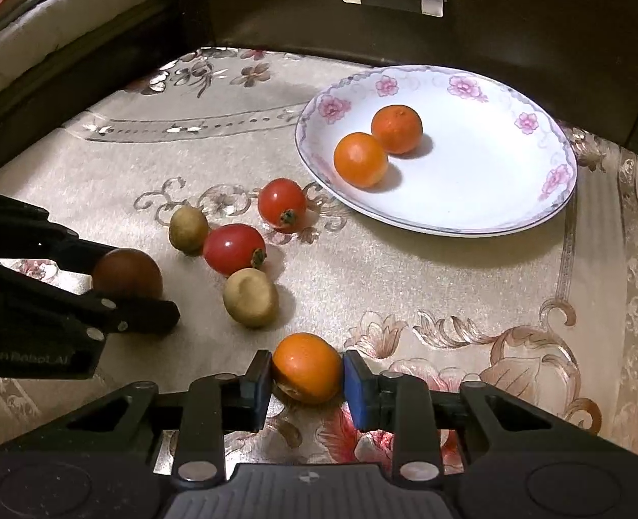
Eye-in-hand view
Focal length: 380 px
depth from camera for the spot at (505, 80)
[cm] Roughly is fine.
about 26 cm
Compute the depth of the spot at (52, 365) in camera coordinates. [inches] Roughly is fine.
about 4 in
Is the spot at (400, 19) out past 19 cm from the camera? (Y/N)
Y
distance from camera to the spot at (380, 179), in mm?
about 217 mm
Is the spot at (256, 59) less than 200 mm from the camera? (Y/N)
N
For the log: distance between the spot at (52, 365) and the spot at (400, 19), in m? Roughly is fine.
about 0.34 m
